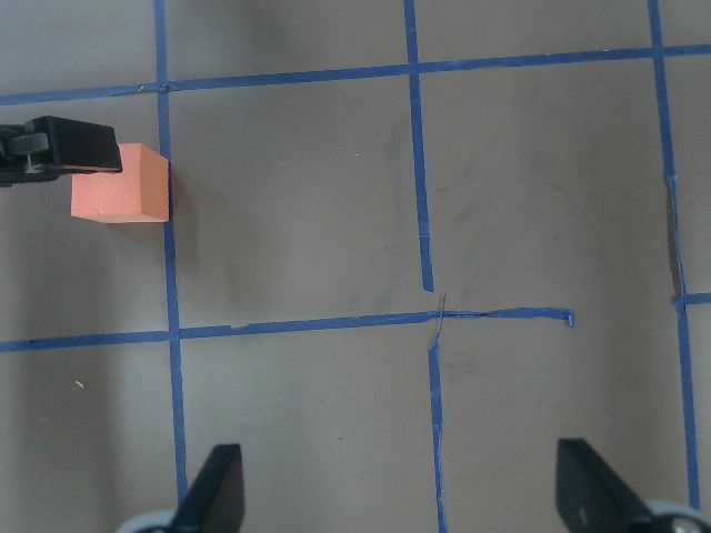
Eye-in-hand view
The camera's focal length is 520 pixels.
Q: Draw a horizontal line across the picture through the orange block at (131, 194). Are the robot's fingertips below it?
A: Yes.
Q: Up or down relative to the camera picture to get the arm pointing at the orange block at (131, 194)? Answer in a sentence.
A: To be aimed dead at the orange block at (131, 194), I should move in my camera view up.
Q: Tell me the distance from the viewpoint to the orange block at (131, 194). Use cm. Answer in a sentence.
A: The camera depth at the orange block at (131, 194) is 43.3 centimeters.
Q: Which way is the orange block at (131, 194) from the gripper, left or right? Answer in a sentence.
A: In this image, the orange block at (131, 194) sits on the gripper's left.
